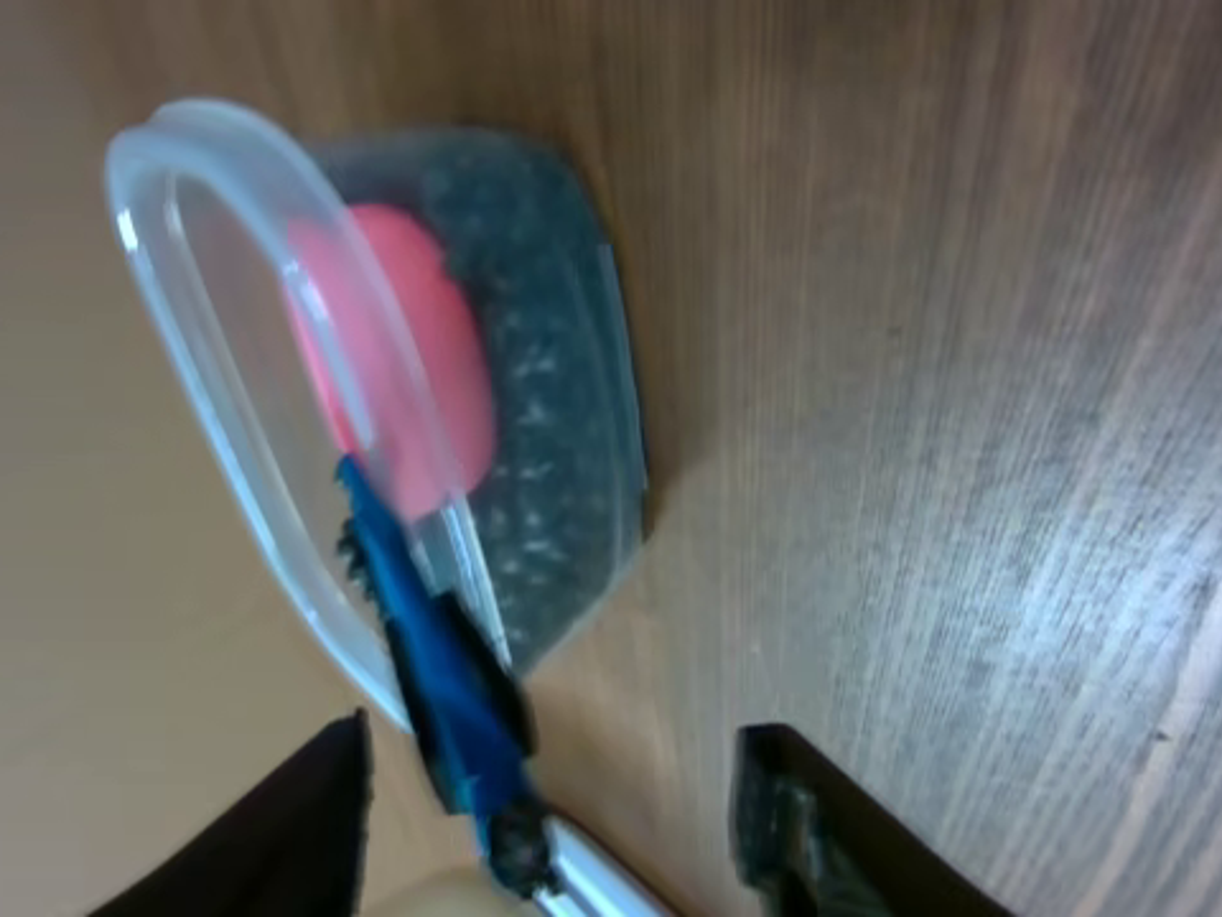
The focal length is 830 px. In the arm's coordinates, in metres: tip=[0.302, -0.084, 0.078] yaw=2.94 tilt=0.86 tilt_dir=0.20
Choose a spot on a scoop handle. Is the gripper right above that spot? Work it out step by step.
Scoop handle: at (426, 648)
Going straight down, the gripper lands at: (953, 421)
Gap right in the picture ≈ -0.022 m
Gap up in the picture ≈ 0.000 m
Picture right, in the arm's axes = (cos(yaw), sin(yaw)) = (cos(2.94), sin(2.94)) = (-0.980, 0.200)
Picture up, in the arm's axes = (-sin(yaw), cos(yaw)) = (-0.200, -0.980)
Move = gap right × picture right + gap up × picture up = -0.022 × (-0.980, 0.200) + 0.000 × (-0.200, -0.980) = (0.022, -0.004) m
Goal = tip + move = (0.302, -0.084) + (0.022, -0.004) = (0.324, -0.088) m
Distance to move = √(0.022² + (-0.004)²) = 0.022 m
Lined up (within 0.02 m)? 0.022 ≥ 0.02, so no
